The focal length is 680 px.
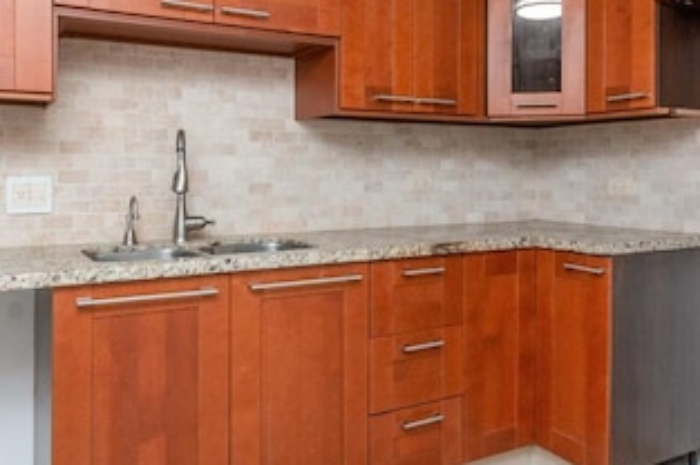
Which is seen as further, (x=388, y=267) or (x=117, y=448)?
(x=388, y=267)

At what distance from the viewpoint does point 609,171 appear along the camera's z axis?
3004 mm

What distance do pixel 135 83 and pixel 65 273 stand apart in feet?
2.90

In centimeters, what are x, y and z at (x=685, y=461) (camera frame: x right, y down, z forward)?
(135, 91, 269)

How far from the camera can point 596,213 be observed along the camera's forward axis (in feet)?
10.1

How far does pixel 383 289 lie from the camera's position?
230 cm

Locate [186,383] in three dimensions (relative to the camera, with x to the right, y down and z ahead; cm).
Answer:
(-47, 43, 201)

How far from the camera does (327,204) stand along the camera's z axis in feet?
9.29

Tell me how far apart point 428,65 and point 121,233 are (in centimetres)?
131

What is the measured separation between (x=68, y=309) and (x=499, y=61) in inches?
74.4

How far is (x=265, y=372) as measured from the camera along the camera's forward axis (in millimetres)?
2126

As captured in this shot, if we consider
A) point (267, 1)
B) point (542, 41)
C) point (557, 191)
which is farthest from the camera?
point (557, 191)

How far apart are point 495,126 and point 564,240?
3.12 ft

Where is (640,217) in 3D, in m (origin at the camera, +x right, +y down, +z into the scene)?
(1.27, -0.07, 2.89)

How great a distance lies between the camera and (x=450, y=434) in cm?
248

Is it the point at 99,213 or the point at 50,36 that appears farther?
the point at 99,213

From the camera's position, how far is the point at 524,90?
2.75 m

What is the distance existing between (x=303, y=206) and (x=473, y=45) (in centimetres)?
96

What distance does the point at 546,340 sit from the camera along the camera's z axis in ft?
8.41

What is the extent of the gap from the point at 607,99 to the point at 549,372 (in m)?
1.08

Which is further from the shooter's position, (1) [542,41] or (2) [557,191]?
(2) [557,191]

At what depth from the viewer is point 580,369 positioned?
2.43 metres

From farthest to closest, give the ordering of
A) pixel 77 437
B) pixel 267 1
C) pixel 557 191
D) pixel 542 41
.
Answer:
1. pixel 557 191
2. pixel 542 41
3. pixel 267 1
4. pixel 77 437
